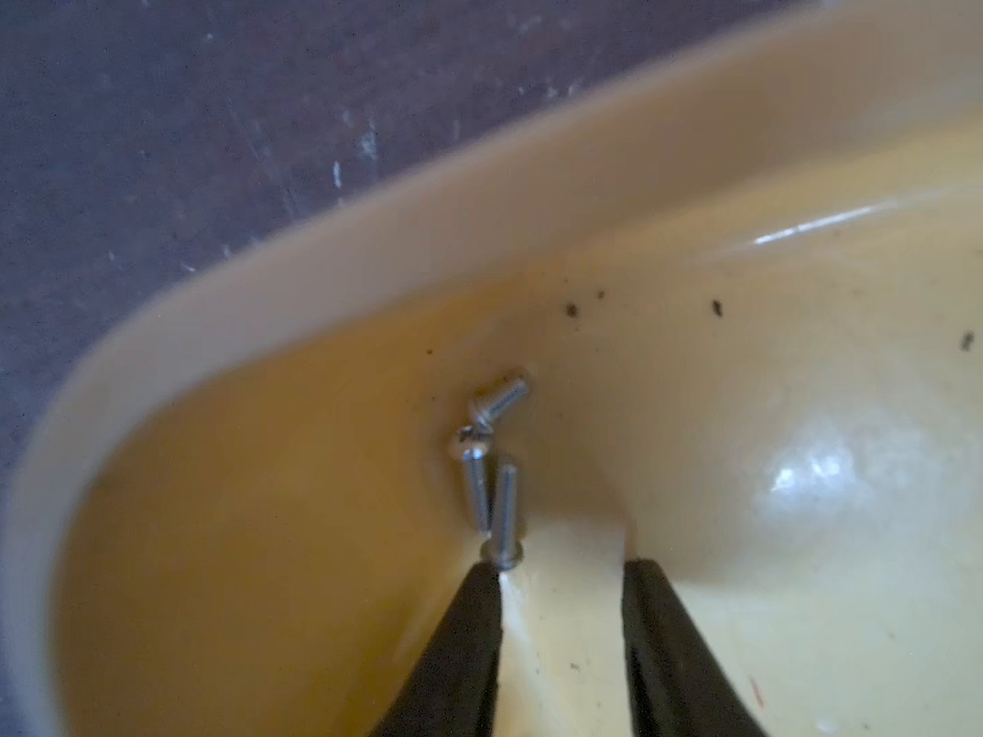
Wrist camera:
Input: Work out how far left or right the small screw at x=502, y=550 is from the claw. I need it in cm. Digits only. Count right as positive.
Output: -1.2
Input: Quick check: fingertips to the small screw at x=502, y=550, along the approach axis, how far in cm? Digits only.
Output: 0.8
